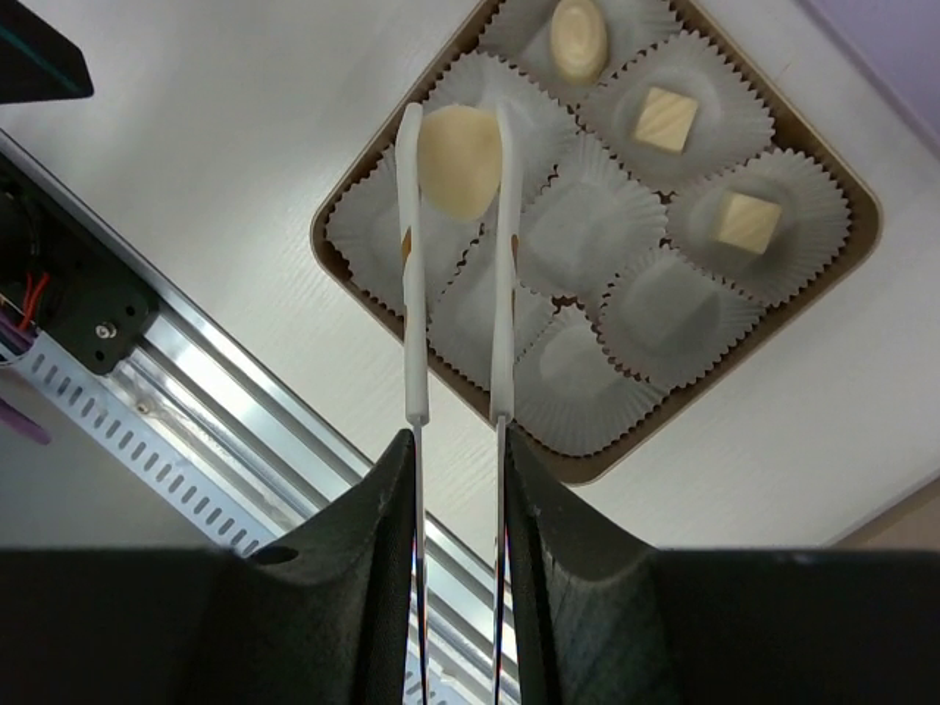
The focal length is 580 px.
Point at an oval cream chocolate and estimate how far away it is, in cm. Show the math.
Position in the image: (579, 30)
Endpoints: (551, 42), (607, 42)
Apparent span = 607 - 551 = 56 px
Real span ≈ 2.5 cm
Distance from the camera = focal length · real span / apparent span = 580 · 2.5 / 56 = 25.9 cm
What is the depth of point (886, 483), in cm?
31.1
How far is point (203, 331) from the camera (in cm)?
35.3
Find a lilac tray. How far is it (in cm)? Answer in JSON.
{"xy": [892, 35], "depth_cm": 25.1}
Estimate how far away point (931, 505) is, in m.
0.306
